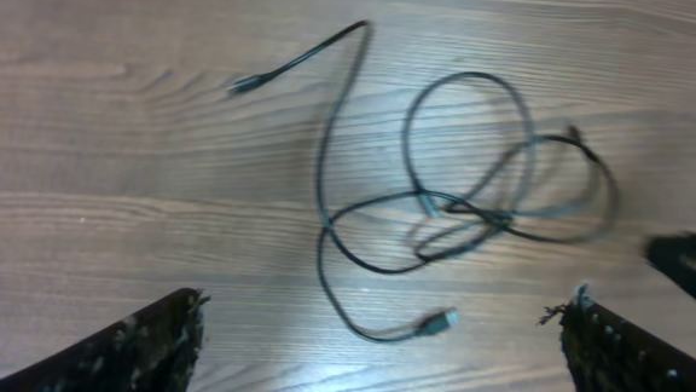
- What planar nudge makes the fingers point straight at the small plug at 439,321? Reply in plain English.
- The move is 53 mm to the right and 238 mm down.
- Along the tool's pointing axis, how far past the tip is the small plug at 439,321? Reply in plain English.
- 224 mm or so.
